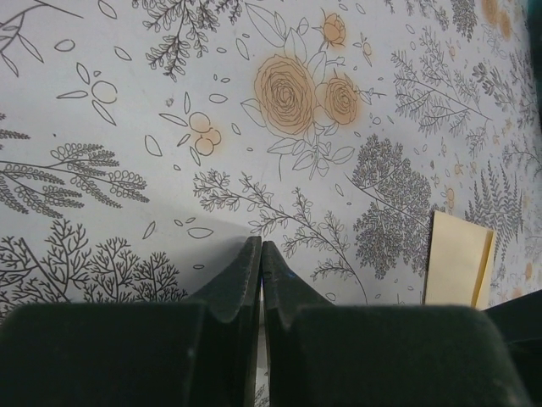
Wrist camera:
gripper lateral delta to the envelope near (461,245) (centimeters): right 16.3
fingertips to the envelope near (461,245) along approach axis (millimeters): 67
